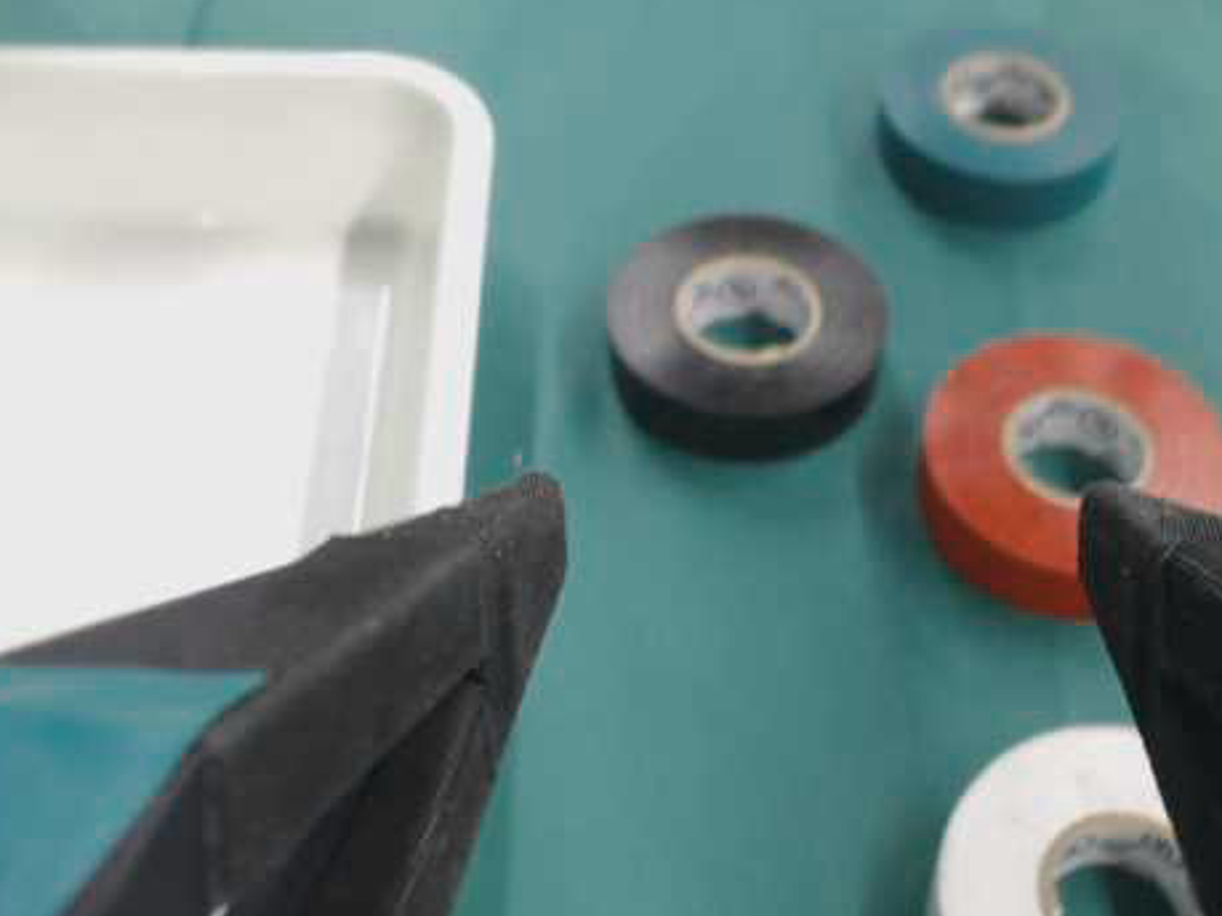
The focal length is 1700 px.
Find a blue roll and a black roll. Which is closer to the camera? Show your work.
Blue roll: pixel (994, 115), depth: about 49.9 cm
Black roll: pixel (776, 390), depth: about 40.8 cm
Depths: 40.8 < 49.9
Answer: black roll
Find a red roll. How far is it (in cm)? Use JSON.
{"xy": [1036, 416], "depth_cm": 41.4}
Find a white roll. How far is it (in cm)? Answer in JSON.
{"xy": [1066, 802], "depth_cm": 34.1}
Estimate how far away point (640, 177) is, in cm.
48.3
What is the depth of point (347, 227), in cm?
45.2
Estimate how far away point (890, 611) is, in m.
0.393
